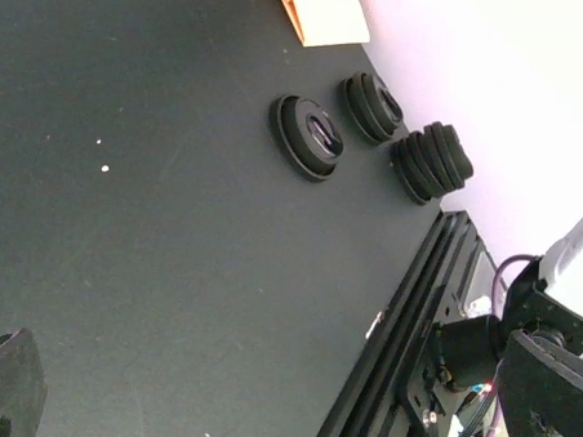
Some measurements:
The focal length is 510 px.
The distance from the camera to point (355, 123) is 589 millimeters.
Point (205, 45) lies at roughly 412 millimeters from the camera.
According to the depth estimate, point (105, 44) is 324 millimeters from the camera.
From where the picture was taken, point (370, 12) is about 733 millimeters away.
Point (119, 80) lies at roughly 323 millimeters from the camera.
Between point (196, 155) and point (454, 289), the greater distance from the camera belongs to point (454, 289).
